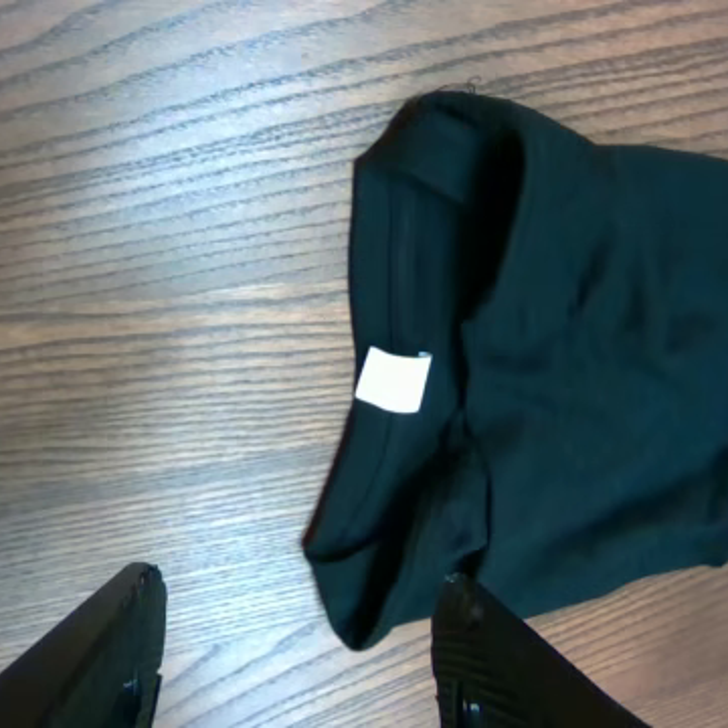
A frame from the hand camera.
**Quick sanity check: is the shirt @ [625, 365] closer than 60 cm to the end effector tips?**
yes

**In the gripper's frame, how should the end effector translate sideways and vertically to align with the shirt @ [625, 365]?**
right: 16.1 cm, down: 7.1 cm

